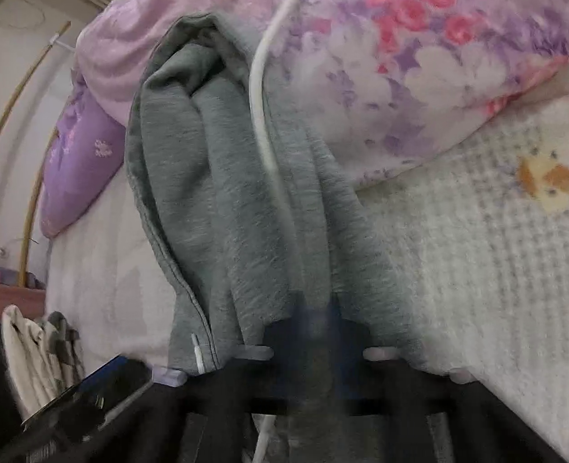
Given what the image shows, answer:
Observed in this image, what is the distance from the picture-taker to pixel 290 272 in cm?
11.8

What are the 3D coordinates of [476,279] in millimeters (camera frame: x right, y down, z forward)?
(82, 21, 99)

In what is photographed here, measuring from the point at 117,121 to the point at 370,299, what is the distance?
1.159 feet

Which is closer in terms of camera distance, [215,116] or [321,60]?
[321,60]

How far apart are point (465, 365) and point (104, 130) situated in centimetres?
46.1

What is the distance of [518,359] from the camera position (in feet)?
0.257

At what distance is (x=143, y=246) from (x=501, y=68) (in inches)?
12.30

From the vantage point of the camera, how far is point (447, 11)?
0.075m

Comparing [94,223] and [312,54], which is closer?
[312,54]

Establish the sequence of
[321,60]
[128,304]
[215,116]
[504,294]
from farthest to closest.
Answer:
[128,304], [215,116], [321,60], [504,294]

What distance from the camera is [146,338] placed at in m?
0.228

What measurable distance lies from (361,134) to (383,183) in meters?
0.028

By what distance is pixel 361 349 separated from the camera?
3.31 inches

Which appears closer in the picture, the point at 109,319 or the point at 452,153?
the point at 452,153

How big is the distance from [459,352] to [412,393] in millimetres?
56

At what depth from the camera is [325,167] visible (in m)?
0.114

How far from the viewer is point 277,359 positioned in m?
0.082

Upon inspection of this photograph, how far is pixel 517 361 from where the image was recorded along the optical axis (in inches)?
3.07

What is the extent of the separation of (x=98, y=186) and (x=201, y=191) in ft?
1.286

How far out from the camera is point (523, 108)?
3.70 inches

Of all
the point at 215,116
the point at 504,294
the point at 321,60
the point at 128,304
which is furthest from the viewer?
the point at 128,304

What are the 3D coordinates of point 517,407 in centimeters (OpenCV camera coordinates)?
(9.8, 7.8, 7.1)

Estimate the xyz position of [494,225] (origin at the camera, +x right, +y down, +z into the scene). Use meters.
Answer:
(0.092, -0.003, 0.098)
